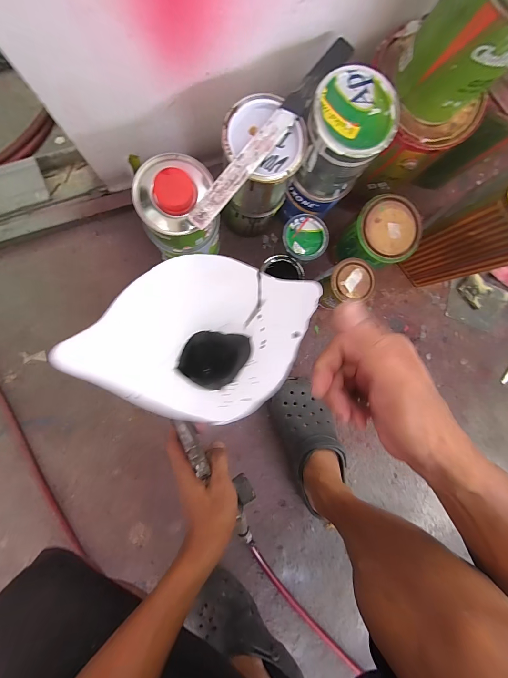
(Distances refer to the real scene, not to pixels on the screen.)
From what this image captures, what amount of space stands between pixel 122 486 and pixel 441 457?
1.840 ft

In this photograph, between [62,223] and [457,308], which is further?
[457,308]

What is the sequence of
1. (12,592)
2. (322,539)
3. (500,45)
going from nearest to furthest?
(500,45), (12,592), (322,539)

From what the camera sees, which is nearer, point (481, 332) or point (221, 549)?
point (221, 549)

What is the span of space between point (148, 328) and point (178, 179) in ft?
0.67

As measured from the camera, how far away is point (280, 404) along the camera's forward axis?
537mm

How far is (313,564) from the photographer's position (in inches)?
23.48

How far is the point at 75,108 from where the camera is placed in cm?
33.4

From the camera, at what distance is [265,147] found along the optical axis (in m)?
0.35

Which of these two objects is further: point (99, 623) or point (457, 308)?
point (457, 308)

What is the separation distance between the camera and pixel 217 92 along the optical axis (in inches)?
15.55

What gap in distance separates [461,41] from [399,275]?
0.36 m

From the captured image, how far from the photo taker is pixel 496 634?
173 millimetres

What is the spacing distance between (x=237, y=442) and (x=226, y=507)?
247mm

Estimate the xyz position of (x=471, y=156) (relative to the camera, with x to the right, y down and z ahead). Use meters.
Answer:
(0.368, -0.309, 0.492)

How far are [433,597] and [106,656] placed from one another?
29.5 cm

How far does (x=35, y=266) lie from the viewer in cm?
52.4

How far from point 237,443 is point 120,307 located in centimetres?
42.2

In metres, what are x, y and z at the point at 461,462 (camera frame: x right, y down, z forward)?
(0.145, 0.086, 0.204)

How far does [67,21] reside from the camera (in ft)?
0.83

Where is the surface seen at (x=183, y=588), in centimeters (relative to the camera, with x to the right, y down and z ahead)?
(-7.3, 26.0, 30.3)

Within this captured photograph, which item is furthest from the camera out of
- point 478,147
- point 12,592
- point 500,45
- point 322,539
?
point 322,539

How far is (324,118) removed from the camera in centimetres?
33.4
